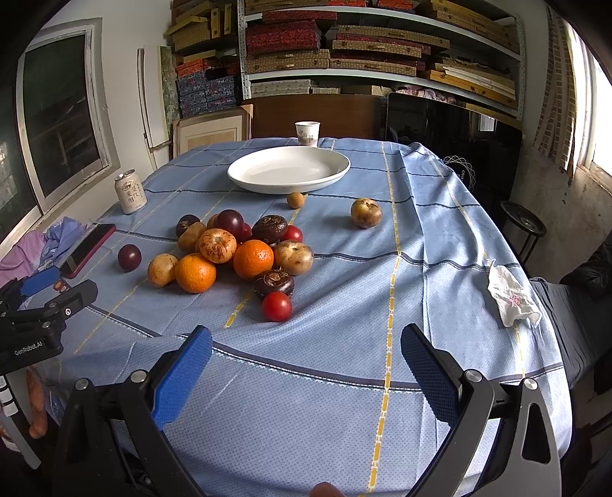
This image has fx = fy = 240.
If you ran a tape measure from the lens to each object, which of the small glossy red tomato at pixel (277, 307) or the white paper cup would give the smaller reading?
the small glossy red tomato
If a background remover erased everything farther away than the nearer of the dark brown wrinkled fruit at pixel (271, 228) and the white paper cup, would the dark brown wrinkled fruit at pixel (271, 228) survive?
yes
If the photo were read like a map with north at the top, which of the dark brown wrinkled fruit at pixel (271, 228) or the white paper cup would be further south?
the dark brown wrinkled fruit
